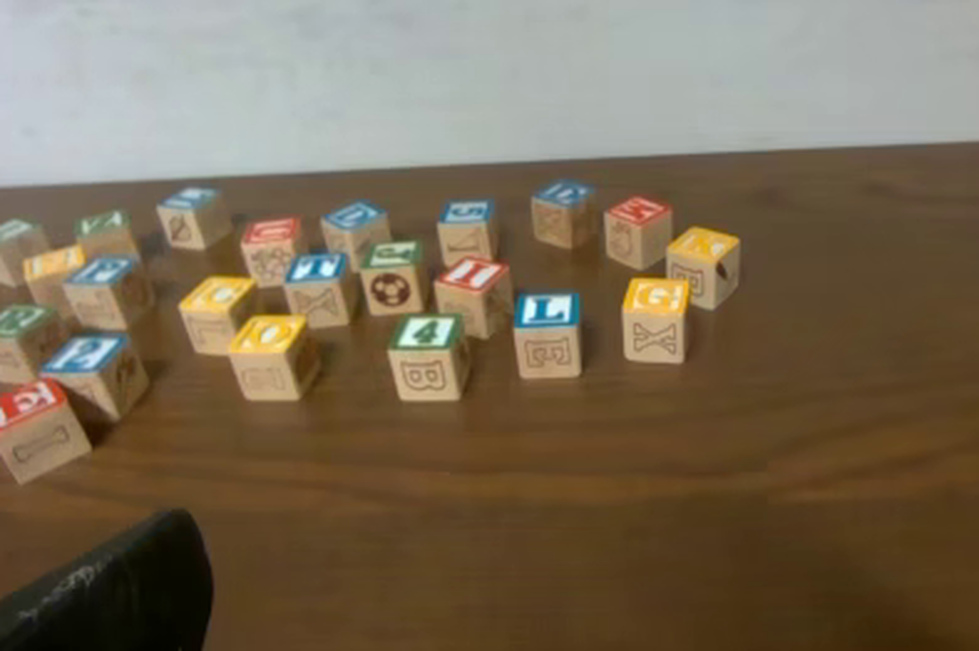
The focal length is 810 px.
How should the gripper move sideways to line up with the yellow block at (x=654, y=296): to the left or to the right?

right

Looking from the gripper camera, is the pale block at (x=428, y=354) or the cube at (x=26, y=418) the one farther from the fingertips?

the cube

If the robot picked up the yellow block at (x=654, y=296) and carried it over to the cube at (x=26, y=418), would it move up or down in the image?

down

